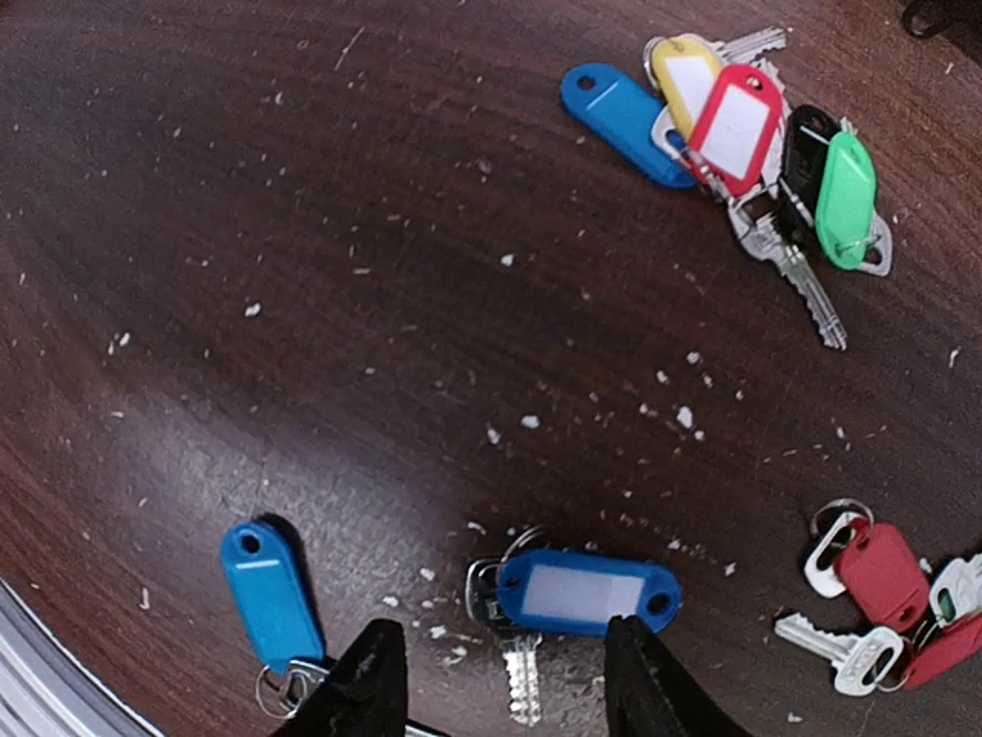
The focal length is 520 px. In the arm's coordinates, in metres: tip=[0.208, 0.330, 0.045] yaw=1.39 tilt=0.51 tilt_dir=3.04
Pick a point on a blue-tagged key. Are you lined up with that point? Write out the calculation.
Blue-tagged key: pixel (554, 591)
Spot straight below the gripper: (510, 597)
Gap right in the image ≈ 0.011 m
Gap up in the image ≈ 0.001 m
Image right, in the arm's axes = (cos(yaw), sin(yaw)) = (cos(1.39), sin(1.39)) = (0.180, 0.984)
Image up, in the arm's axes = (-sin(yaw), cos(yaw)) = (-0.984, 0.180)
Move = gap right · image right + gap up · image up = 0.011 · (0.180, 0.984) + 0.001 · (-0.984, 0.180) = (0.001, 0.011) m
Target = tip + move = (0.208, 0.330) + (0.001, 0.011) = (0.209, 0.341) m
Length of the move = √(0.001² + 0.011²) = 0.011 m
Lined up (within 0.02 m)? 0.011 < 0.02, so yes
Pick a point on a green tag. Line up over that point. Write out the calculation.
Green tag: pixel (847, 198)
Spot straight below the gripper: (510, 597)
Gap right in the image ≈ 0.100 m
Gap up in the image ≈ 0.103 m
Image right, in the arm's axes = (cos(yaw), sin(yaw)) = (cos(1.39), sin(1.39)) = (0.180, 0.984)
Image up, in the arm's axes = (-sin(yaw), cos(yaw)) = (-0.984, 0.180)
Move = gap right · image right + gap up · image up = 0.100 · (0.180, 0.984) + 0.103 · (-0.984, 0.180) = (-0.083, 0.117) m
Target = tip + move = (0.208, 0.330) + (-0.083, 0.117) = (0.125, 0.447) m
Length of the move = √((-0.083)² + 0.117²) = 0.143 m
Lined up already (within 0.02 m)? 0.143 ≥ 0.02, so no
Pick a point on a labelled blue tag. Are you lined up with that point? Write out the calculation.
Labelled blue tag: pixel (599, 92)
Spot straight below the gripper: (510, 597)
Gap right in the image ≈ 0.028 m
Gap up in the image ≈ 0.134 m
Image right, in the arm's axes = (cos(yaw), sin(yaw)) = (cos(1.39), sin(1.39)) = (0.180, 0.984)
Image up, in the arm's axes = (-sin(yaw), cos(yaw)) = (-0.984, 0.180)
Move = gap right · image right + gap up · image up = 0.028 · (0.180, 0.984) + 0.134 · (-0.984, 0.180) = (-0.127, 0.052) m
Target = tip + move = (0.208, 0.330) + (-0.127, 0.052) = (0.081, 0.382) m
Length of the move = √((-0.127)² + 0.052²) = 0.137 m
Lined up (within 0.02 m)? 0.137 ≥ 0.02, so no
